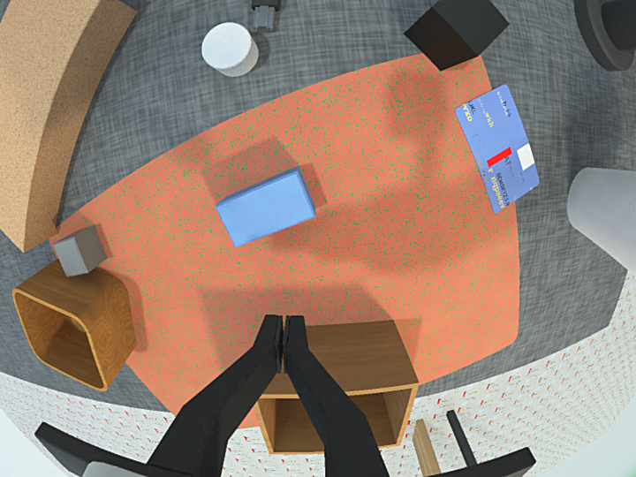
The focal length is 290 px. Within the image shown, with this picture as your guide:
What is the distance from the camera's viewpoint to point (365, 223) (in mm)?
197

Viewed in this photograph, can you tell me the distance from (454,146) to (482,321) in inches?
6.36

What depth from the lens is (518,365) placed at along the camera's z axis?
0.263 metres

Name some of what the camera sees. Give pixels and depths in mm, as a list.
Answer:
- card [499,146]: 178 mm
- plug [264,13]: 136 mm
- bin [357,372]: 174 mm
- cylinder [230,49]: 132 mm
- block [267,207]: 162 mm

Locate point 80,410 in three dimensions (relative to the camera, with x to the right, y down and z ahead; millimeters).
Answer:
(-1768, 1281, 1380)

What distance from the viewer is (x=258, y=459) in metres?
1.483

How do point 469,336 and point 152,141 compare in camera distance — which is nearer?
point 152,141

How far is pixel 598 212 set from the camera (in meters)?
0.153

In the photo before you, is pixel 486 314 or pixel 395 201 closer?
pixel 395 201

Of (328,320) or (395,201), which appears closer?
(395,201)

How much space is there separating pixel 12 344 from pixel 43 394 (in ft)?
7.787

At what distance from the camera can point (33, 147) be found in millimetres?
124

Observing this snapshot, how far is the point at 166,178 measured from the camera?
0.181m

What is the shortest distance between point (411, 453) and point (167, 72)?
2202mm

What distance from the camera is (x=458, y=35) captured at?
112 mm

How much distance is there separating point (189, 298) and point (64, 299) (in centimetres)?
10.5

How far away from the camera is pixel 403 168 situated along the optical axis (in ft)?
0.604

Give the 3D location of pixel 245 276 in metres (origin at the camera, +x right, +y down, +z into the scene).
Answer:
(-0.054, 0.028, 0.208)
